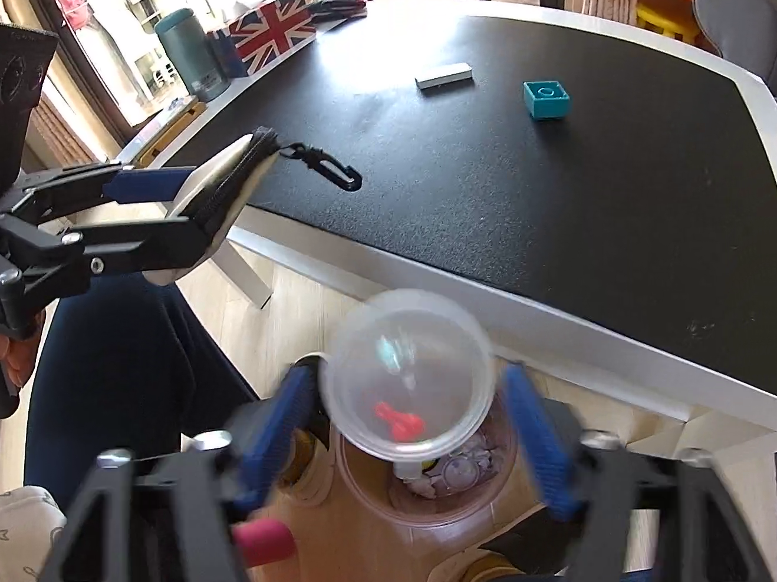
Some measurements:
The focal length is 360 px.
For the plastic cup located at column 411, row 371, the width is 5 cm.
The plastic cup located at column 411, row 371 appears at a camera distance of 11 cm.
